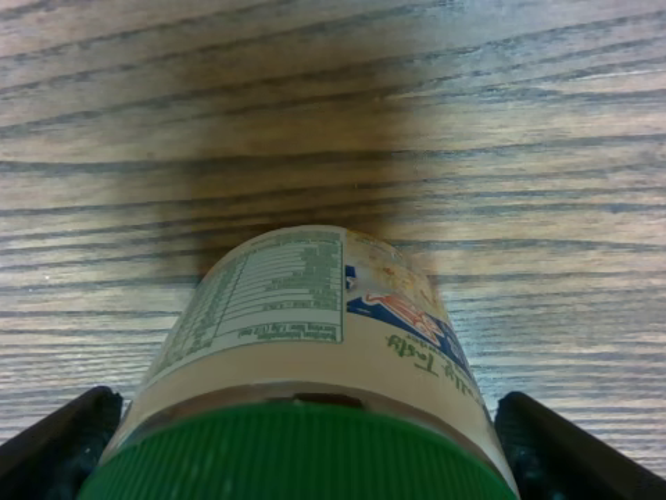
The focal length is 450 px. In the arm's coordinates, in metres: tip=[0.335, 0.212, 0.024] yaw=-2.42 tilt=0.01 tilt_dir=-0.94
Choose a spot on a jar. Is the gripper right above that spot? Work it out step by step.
Jar: pixel (312, 327)
Going straight down, the gripper lands at: (320, 331)
Offset right in the image ≈ 0.000 m
Offset up in the image ≈ 0.030 m
Image right, in the arm's axes = (cos(yaw), sin(yaw)) = (cos(-2.42), sin(-2.42)) = (-0.751, -0.661)
Image up, in the arm's axes = (-sin(yaw), cos(yaw)) = (0.661, -0.751)
Move = offset right * image right + offset up * image up = 0.000 * (-0.751, -0.661) + 0.030 * (0.661, -0.751) = (0.020, -0.023) m
Goal = tip + move = (0.335, 0.212) + (0.020, -0.023) = (0.355, 0.189) m
Length of the move = sqrt(0.020^2 + (-0.023)^2) = 0.030 m
Lined up (within 0.02 m)? 0.030 >= 0.02, so no
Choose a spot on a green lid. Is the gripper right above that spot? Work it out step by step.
Green lid: pixel (296, 452)
Going straight down, the gripper lands at: (320, 331)
Offset right in the image ≈ -0.002 m
Offset up in the image ≈ 0.027 m, after correcting for the viewing angle (in raw pixels, the point is below the landing spot)
Image right, in the arm's axes = (cos(yaw), sin(yaw)) = (cos(-2.42), sin(-2.42)) = (-0.751, -0.661)
Image up, in the arm's axes = (-sin(yaw), cos(yaw)) = (0.661, -0.751)
Move = offset right * image right + offset up * image up = -0.002 * (-0.751, -0.661) + 0.027 * (0.661, -0.751) = (0.019, -0.019) m
Goal = tip + move = (0.335, 0.212) + (0.019, -0.019) = (0.354, 0.193) m
Length of the move = sqrt(0.019^2 + (-0.019)^2) = 0.027 m
Lined up (within 0.02 m)? 0.027 >= 0.02, so no
